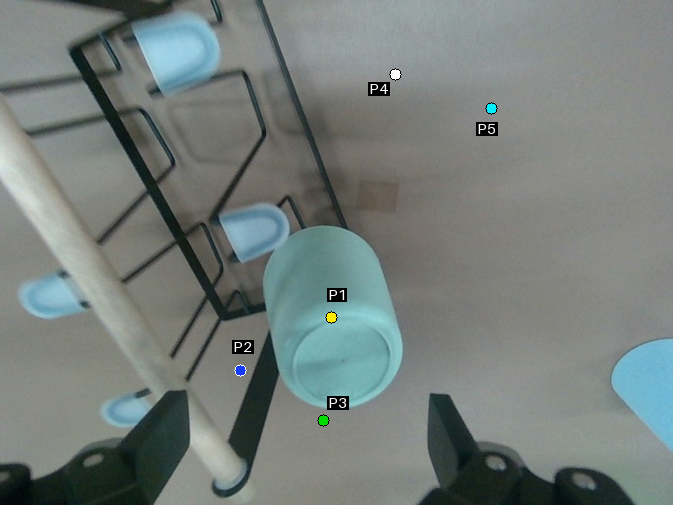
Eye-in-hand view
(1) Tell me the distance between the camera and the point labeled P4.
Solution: 26.9 cm
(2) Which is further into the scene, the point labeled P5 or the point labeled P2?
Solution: the point labeled P2
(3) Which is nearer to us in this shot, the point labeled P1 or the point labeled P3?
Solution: the point labeled P1
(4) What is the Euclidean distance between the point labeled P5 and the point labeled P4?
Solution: 6.9 cm
